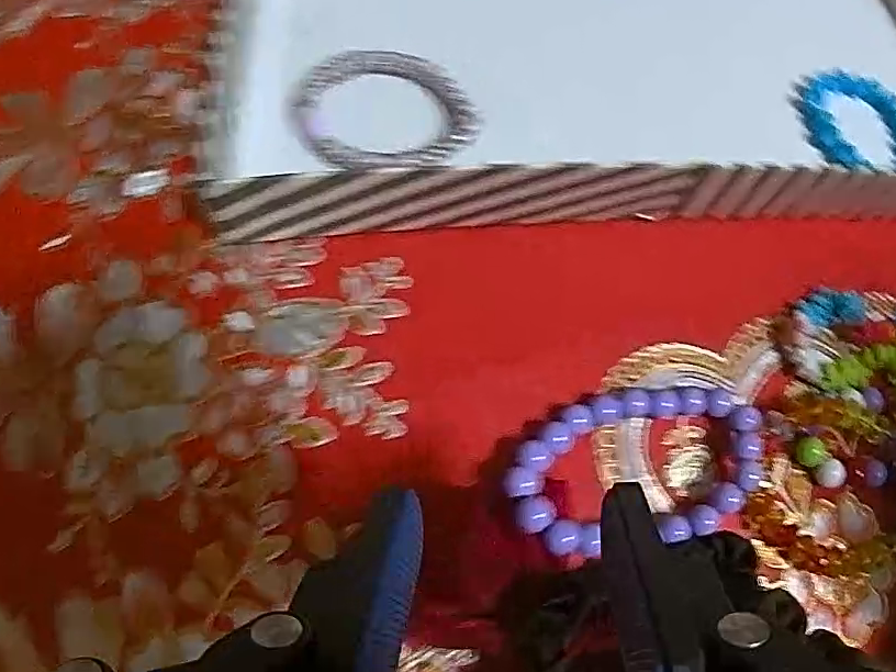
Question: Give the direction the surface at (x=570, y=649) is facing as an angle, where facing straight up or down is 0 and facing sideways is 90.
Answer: 25 deg

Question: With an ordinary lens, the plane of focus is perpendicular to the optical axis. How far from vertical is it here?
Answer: 69 deg

